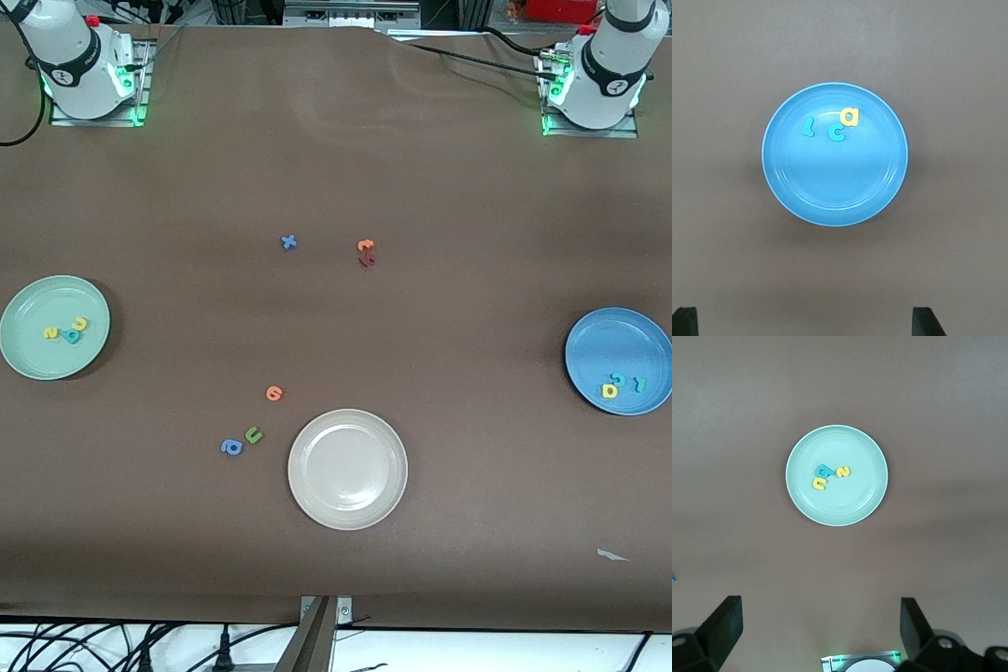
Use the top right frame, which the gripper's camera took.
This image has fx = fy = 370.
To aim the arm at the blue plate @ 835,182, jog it 1.8 cm right and 2.3 cm up.
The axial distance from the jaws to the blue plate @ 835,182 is 36.0 cm.
